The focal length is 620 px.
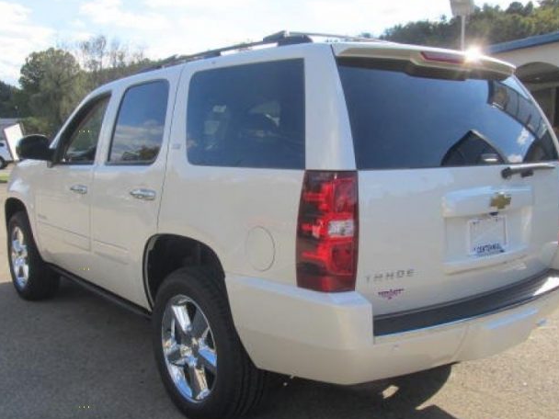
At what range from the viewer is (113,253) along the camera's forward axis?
4.22 metres

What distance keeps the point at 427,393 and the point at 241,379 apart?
4.32 feet

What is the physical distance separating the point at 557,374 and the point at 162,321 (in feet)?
8.67

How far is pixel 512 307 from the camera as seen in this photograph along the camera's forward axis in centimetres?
316

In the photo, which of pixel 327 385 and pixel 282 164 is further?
pixel 327 385

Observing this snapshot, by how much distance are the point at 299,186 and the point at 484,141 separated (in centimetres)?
114

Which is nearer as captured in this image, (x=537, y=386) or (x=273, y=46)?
(x=273, y=46)

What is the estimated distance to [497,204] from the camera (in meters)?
3.16

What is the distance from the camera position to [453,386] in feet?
12.9

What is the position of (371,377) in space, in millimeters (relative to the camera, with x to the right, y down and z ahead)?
(420, 763, 2802)

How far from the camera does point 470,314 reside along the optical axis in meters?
2.99

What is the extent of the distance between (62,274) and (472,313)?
11.9 ft

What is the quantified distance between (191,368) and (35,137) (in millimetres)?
2762

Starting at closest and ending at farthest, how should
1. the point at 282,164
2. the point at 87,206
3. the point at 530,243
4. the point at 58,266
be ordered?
1. the point at 282,164
2. the point at 530,243
3. the point at 87,206
4. the point at 58,266

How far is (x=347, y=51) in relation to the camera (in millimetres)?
2916

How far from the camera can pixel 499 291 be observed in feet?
10.8

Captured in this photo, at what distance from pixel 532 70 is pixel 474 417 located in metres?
12.6

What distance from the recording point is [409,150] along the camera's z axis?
2946 mm

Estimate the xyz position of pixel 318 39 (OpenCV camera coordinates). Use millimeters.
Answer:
(198, -867, 3162)

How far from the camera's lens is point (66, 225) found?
4899 mm

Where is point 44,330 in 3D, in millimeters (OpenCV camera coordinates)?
(-1968, 1012, 5097)

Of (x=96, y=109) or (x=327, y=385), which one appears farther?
(x=96, y=109)

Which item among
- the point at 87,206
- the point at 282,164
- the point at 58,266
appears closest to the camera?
the point at 282,164
